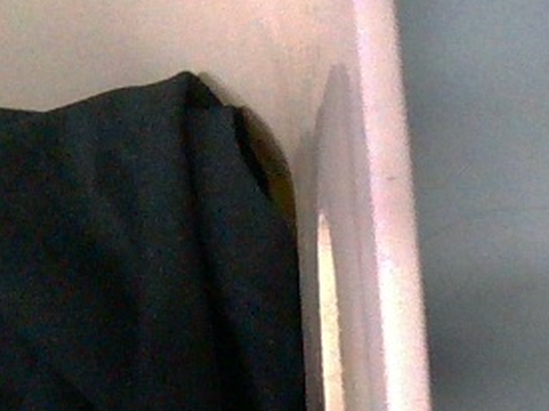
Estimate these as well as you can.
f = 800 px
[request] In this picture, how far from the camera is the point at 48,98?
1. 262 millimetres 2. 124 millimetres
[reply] 1. 262 millimetres
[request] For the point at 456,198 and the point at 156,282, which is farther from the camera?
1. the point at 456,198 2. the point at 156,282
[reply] 1. the point at 456,198
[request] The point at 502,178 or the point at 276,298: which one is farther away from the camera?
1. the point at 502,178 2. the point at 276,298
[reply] 1. the point at 502,178
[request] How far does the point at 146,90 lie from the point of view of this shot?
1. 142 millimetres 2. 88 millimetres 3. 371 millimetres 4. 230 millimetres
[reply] 4. 230 millimetres
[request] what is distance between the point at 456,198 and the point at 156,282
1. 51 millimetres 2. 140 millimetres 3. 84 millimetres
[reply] 2. 140 millimetres
